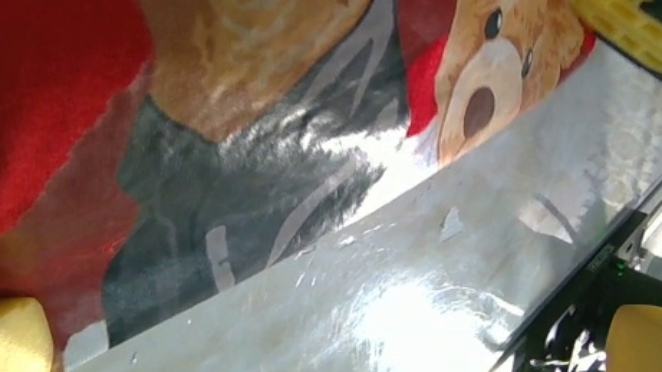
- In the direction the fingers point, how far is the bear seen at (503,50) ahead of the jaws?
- 101 millimetres.
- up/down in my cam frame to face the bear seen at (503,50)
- Up.
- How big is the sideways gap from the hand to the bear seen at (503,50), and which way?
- Right by 56 millimetres.
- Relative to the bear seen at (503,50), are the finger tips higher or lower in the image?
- Lower.
